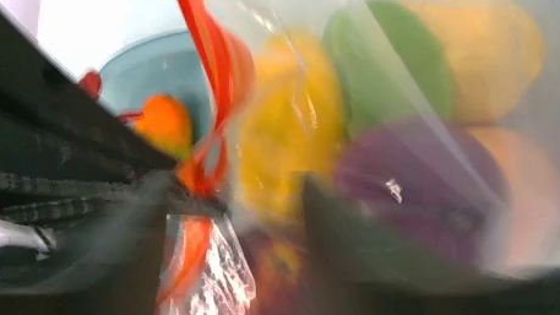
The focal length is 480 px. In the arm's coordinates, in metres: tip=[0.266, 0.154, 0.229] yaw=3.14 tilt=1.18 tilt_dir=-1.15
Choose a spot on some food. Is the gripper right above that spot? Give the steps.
Food: pixel (491, 41)
Spot straight below the gripper: (482, 176)
Offset right in the image ≈ 0.013 m
Offset up in the image ≈ 0.082 m
Image right, in the arm's axes = (cos(yaw), sin(yaw)) = (cos(3.14), sin(3.14)) = (-1.000, 0.002)
Image up, in the arm's axes = (-sin(yaw), cos(yaw)) = (-0.002, -1.000)
Move = offset right · image right + offset up · image up = 0.013 · (-1.000, 0.002) + 0.082 · (-0.002, -1.000) = (-0.013, -0.082) m
New position = tip + move = (0.266, 0.154) + (-0.013, -0.082) = (0.253, 0.072) m
Length of the move = √((-0.013)² + (-0.082)²) = 0.083 m
Lined up (within 0.02 m)? 0.083 ≥ 0.02, so no
